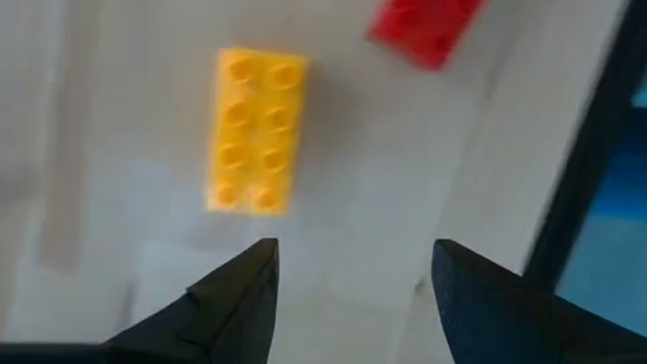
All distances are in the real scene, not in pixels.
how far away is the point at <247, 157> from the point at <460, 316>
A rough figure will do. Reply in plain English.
The direct distance between the point at <460, 316> and the point at <247, 157> works out to 0.10m.
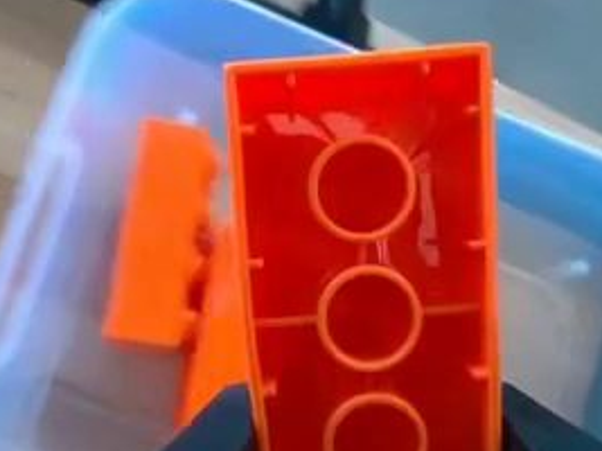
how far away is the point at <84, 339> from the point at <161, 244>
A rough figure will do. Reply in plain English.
The direct distance between the point at <161, 244> and the point at <84, 339> works out to 0.05m.
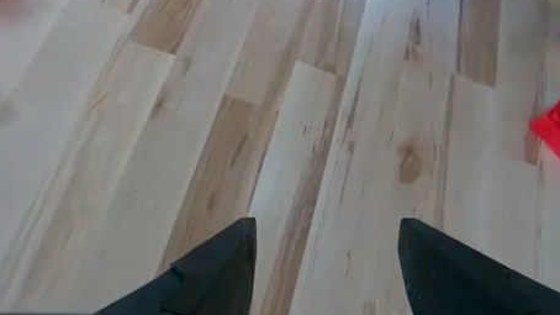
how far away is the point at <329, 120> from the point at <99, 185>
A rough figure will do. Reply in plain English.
The direct distance between the point at <99, 185> and the point at <329, 120> works out to 0.17m.
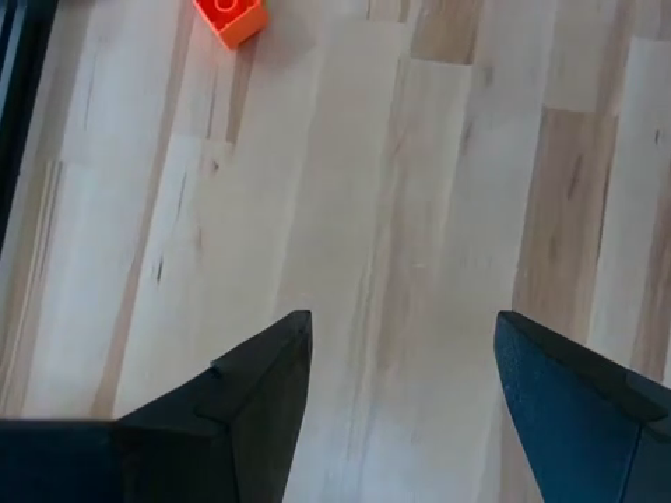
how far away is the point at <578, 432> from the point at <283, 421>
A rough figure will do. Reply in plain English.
The direct distance between the point at <283, 421> and the point at <578, 432> works out to 0.05m.
